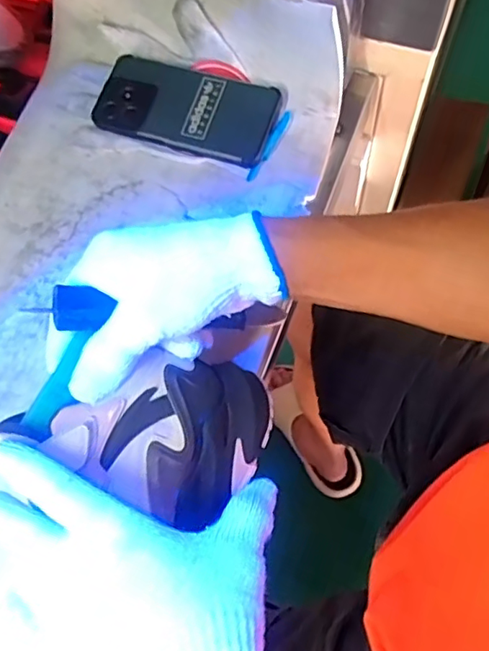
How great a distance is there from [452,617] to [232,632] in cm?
17.4

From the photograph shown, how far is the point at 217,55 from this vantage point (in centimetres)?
52.0

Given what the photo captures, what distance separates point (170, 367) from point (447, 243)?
19.0 centimetres

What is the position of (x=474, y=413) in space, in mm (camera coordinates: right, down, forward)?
(215, 83, 530)

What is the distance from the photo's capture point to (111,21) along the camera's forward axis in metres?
0.545

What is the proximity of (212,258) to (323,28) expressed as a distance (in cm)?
24.9

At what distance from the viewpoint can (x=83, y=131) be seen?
1.726ft

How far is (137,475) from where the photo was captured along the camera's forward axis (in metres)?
0.340

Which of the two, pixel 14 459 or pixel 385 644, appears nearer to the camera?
pixel 14 459

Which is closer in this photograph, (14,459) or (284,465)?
(14,459)

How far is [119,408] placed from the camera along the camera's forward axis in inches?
13.74

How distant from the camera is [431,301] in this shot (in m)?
0.354

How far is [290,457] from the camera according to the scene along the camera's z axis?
1.113m

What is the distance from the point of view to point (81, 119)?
0.529 m

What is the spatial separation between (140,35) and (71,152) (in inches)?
5.23

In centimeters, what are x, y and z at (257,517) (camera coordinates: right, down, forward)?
(0.8, 11.2, 33.7)

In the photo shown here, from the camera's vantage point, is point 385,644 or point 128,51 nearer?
point 385,644

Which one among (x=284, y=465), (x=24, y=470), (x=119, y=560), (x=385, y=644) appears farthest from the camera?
(x=284, y=465)

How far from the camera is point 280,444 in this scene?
1117mm

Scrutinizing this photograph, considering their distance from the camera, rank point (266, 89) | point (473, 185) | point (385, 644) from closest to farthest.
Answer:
point (385, 644) → point (266, 89) → point (473, 185)

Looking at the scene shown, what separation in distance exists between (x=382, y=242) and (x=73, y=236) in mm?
288

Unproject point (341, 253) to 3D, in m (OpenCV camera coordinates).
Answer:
(0.059, -0.044, 0.344)

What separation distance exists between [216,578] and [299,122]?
0.389 metres
